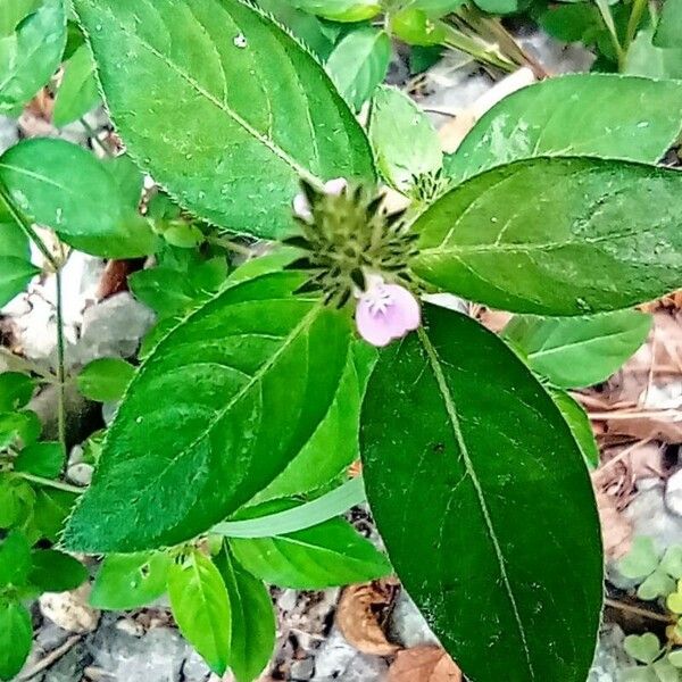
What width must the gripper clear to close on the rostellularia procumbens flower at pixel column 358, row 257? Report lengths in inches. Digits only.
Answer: 0.5
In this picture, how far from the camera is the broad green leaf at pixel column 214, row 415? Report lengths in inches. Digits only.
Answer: 6.2
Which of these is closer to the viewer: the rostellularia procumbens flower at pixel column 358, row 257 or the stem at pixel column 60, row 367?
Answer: rostellularia procumbens flower
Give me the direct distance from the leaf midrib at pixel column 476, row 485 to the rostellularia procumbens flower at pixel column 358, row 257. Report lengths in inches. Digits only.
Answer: 1.0
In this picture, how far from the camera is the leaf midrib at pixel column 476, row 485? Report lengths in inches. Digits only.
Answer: 6.4
